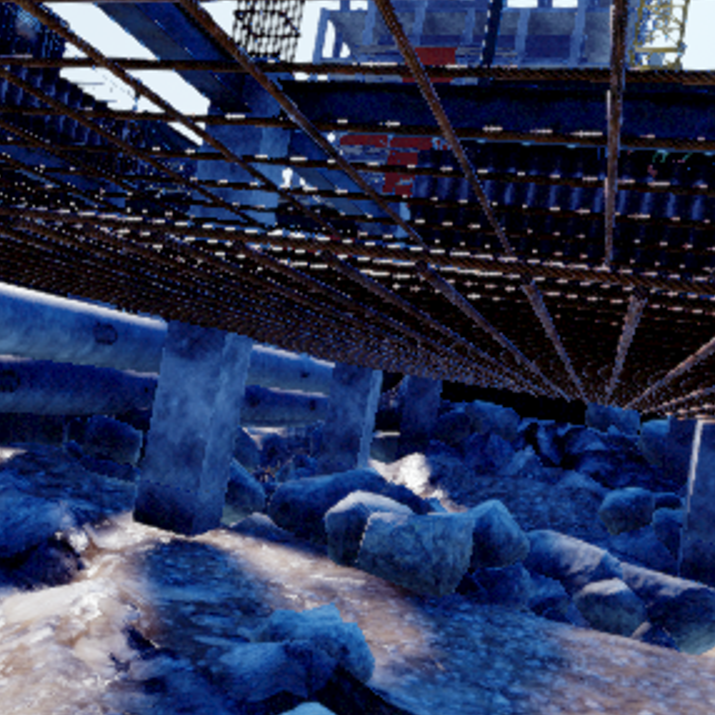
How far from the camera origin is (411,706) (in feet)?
13.1

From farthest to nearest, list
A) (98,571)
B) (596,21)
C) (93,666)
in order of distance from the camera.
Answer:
(596,21)
(98,571)
(93,666)

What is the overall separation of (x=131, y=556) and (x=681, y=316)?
5.20 meters

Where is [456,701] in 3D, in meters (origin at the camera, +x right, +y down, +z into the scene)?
(0.50, 1.79, 4.30)

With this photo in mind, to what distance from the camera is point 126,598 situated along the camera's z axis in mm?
4705

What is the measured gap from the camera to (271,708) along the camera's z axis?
11.7ft

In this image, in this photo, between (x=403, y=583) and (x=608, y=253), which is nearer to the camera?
(x=608, y=253)

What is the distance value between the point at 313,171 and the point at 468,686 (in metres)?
6.00

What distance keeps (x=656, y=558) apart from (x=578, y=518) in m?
2.03

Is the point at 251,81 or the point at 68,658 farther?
the point at 251,81

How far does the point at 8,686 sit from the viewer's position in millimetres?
3810

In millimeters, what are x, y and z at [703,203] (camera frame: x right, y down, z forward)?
(7442, -3362, 17940)

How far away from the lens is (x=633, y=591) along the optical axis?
818cm

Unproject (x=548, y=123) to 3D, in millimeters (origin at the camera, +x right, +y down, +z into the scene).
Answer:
(1566, -1950, 6743)

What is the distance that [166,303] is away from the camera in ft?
15.4

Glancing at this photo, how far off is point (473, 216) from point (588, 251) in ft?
9.10

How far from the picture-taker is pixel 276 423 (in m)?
18.5

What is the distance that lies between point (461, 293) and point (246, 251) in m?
0.69

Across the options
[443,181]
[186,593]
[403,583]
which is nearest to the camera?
[186,593]

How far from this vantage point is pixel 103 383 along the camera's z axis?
9827mm

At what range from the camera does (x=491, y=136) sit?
8.08 ft

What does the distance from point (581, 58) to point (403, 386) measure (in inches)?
2044

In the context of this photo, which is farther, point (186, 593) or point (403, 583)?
point (403, 583)
